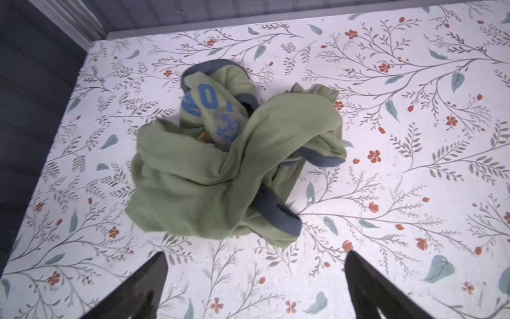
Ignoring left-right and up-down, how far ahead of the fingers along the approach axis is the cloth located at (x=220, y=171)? 10.2 centimeters
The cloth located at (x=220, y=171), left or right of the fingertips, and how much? 3.4 centimeters left
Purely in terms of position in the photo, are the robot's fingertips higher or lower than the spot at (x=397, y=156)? lower
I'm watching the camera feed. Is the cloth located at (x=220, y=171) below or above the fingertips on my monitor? above
